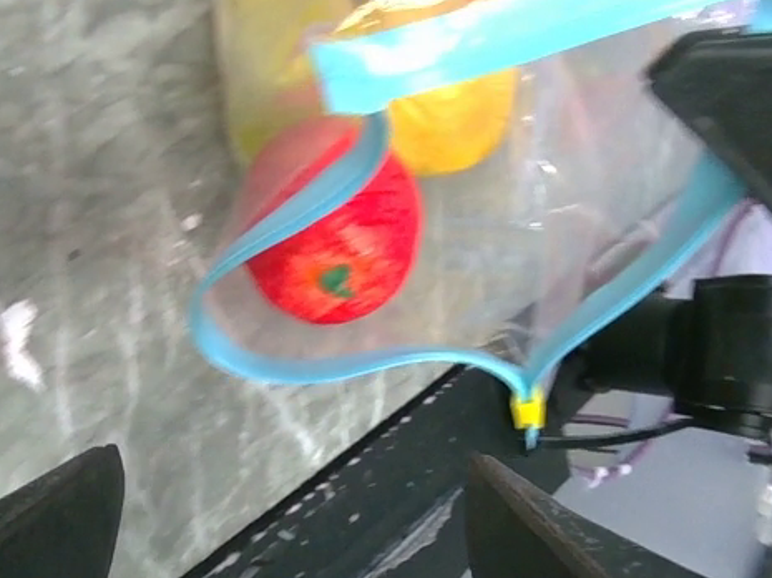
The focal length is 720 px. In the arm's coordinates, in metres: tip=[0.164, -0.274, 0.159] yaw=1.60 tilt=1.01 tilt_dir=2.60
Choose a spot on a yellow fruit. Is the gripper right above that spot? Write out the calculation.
Yellow fruit: at (447, 120)
Spot straight below the gripper: (39, 398)
Error right in the image: about 0.150 m
Error up in the image: about 0.114 m
Image right, in the arm's axes = (cos(yaw), sin(yaw)) = (cos(1.60), sin(1.60)) = (-0.029, 1.000)
Image up, in the arm's axes = (-sin(yaw), cos(yaw)) = (-1.000, -0.029)
Move = error right * image right + error up * image up = 0.150 * (-0.029, 1.000) + 0.114 * (-1.000, -0.029) = (-0.118, 0.147) m
Target = tip + move = (0.164, -0.274) + (-0.118, 0.147) = (0.046, -0.127) m
Distance to move = sqrt((-0.118)^2 + 0.147^2) = 0.189 m
Lined up (within 0.02 m)? 0.189 >= 0.02, so no
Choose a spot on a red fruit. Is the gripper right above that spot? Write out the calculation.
Red fruit: at (341, 244)
Spot straight below the gripper: (39, 398)
Error right in the image: about 0.064 m
Error up in the image: about 0.053 m
Image right, in the arm's axes = (cos(yaw), sin(yaw)) = (cos(1.60), sin(1.60)) = (-0.029, 1.000)
Image up, in the arm's axes = (-sin(yaw), cos(yaw)) = (-1.000, -0.029)
Move = error right * image right + error up * image up = 0.064 * (-0.029, 1.000) + 0.053 * (-1.000, -0.029) = (-0.055, 0.062) m
Target = tip + move = (0.164, -0.274) + (-0.055, 0.062) = (0.109, -0.212) m
Distance to move = sqrt((-0.055)^2 + 0.062^2) = 0.083 m
Lined up (within 0.02 m)? 0.083 >= 0.02, so no
